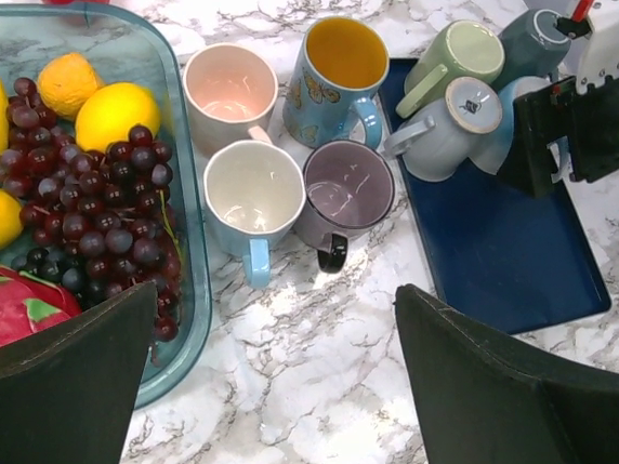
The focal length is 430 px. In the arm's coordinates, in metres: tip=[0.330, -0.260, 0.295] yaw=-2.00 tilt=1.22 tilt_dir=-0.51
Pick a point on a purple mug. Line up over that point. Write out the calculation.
Purple mug: pixel (348, 181)
Spot straight below the gripper: (224, 354)
Error right in the image ≈ 0.119 m
Error up in the image ≈ 0.177 m
Image right, in the arm's axes = (cos(yaw), sin(yaw)) = (cos(-2.00), sin(-2.00)) = (-0.416, -0.909)
Image up, in the arm's axes = (-sin(yaw), cos(yaw)) = (0.909, -0.416)
Move = error right * image right + error up * image up = 0.119 * (-0.416, -0.909) + 0.177 * (0.909, -0.416) = (0.111, -0.182) m
Goal = tip + move = (0.330, -0.260) + (0.111, -0.182) = (0.441, -0.442) m
Length of the move = sqrt(0.111^2 + (-0.182)^2) = 0.213 m
Lined up already (within 0.02 m)? 0.213 >= 0.02, so no
